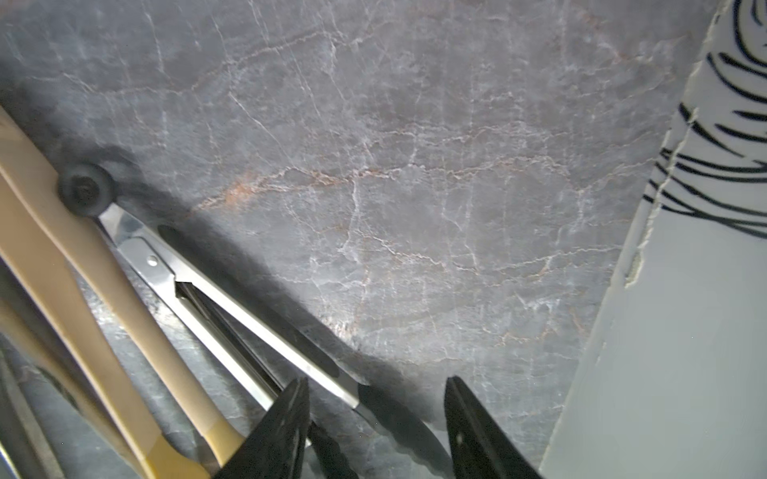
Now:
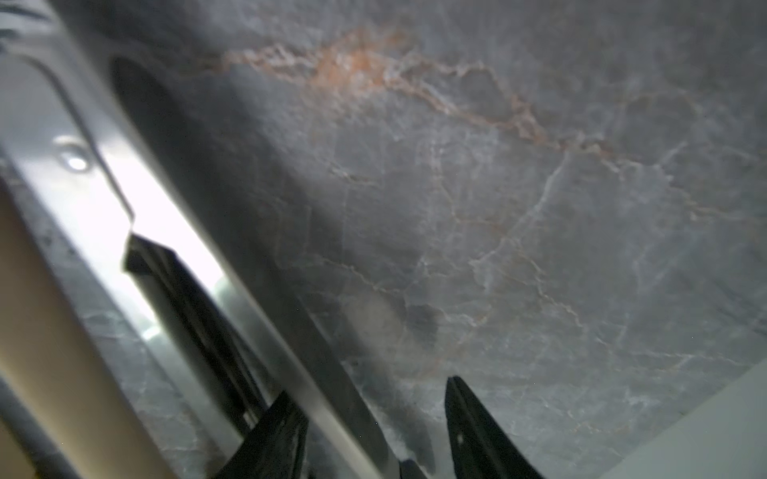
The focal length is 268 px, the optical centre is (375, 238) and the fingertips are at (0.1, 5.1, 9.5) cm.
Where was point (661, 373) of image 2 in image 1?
[537, 277]
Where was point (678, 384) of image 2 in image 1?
[563, 281]
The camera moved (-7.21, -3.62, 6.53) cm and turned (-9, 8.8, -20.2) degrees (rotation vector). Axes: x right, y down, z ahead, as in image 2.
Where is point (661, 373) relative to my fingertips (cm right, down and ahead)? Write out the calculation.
Match in image 1: (537, 277)
Lens distortion: small
Corrected for the turn = (537, 277) rotated by (9, -8.8, 20.2) degrees = (469, 276)
Disparity in x = 469 − 661 = -192 px
Pixels from centre = 469 − 375 = 94 px
Depth = (focal length × move right − pixels from centre × move ahead) / disparity = (268 × (-7.21) − 94 × 6.53) / (-192) = (-1932.28 − 613.82) / (-192) = -2546.1 / (-192) = 13.3 cm
Right of the camera ≈ 14.2 cm
Down from the camera ≈ 6.2 cm
From the fingertips = (right, down, depth) − fingertips = (14.2, 6.2, 13.3) − (0.1, 5.1, 9.5) = (14.1, 1.1, 3.8) cm
Between the fingers? no
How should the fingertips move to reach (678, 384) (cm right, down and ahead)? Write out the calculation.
Match in image 1: (563, 281)
Lens distortion: small
Corrected for the turn = (563, 281) rotated by (9, -8.8, 20.2) degrees = (488, 286)
Disparity in x = 488 − 678 = -190 px
Pixels from centre = 488 − 375 = 113 px
Depth = (focal length × move right − pixels from centre × move ahead) / disparity = (268 × (-7.21) − 113 × 6.53) / (-190) = (-1932.28 − 737.89) / (-190) = -2670.17 / (-190) = 14.1 cm
Right of the camera ≈ 16.0 cm
Down from the camera ≈ 7.2 cm
From the fingertips = (right, down, depth) − fingertips = (16.0, 7.2, 14.1) − (0.1, 5.1, 9.5) = (15.9, 2.1, 4.6) cm
Between the fingers? no
